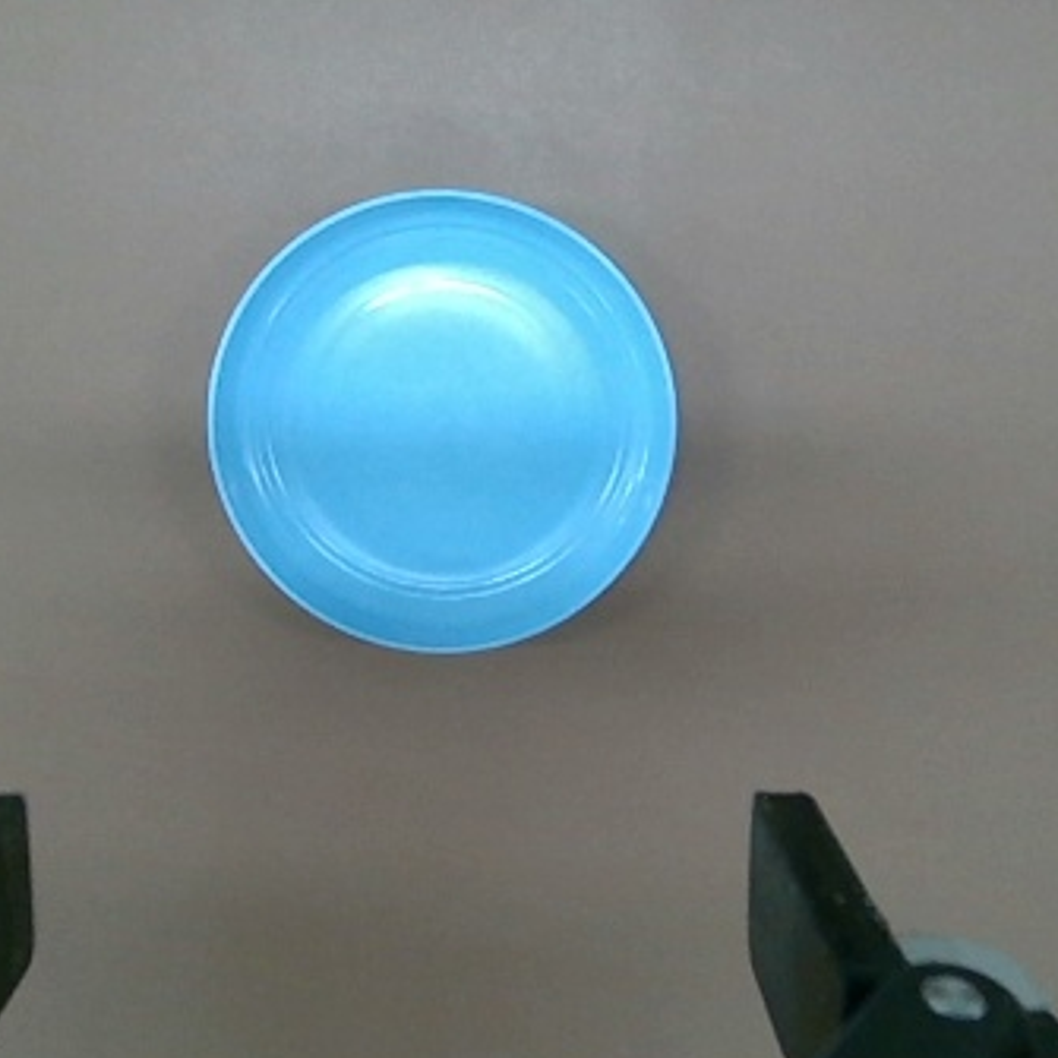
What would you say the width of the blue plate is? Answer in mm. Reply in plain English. Roughly 196 mm.
